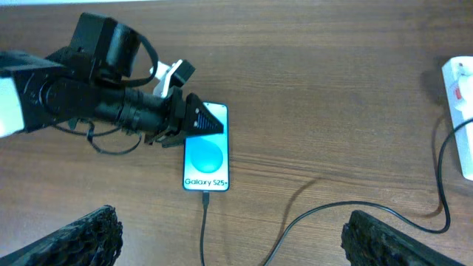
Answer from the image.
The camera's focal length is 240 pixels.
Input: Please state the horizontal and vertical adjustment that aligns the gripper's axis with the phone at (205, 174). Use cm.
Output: left 4.7 cm; down 14.6 cm
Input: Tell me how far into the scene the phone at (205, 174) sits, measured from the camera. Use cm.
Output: roughly 37.8 cm
